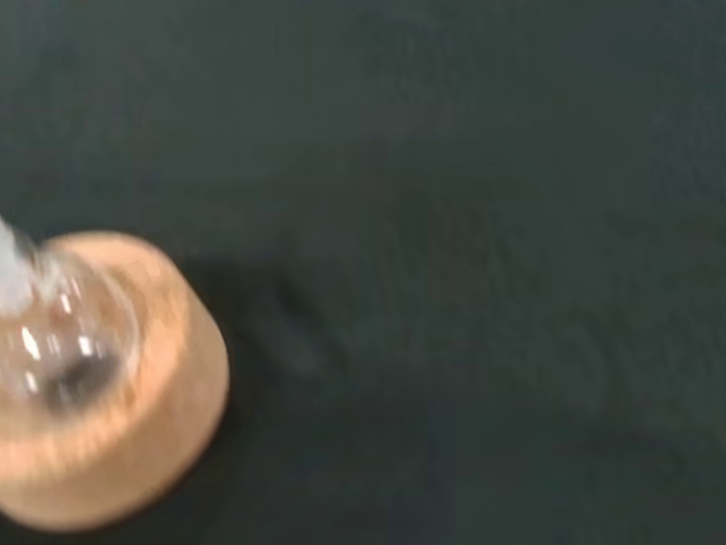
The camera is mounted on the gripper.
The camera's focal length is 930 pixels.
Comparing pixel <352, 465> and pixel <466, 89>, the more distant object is pixel <466, 89>.
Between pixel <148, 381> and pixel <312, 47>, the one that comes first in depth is pixel <148, 381>.
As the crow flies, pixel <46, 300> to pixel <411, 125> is 0.136 m.
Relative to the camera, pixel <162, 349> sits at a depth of 0.245 m.
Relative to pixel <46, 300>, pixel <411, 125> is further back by 0.077 m.
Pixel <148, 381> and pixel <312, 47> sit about 0.162 m from each other.
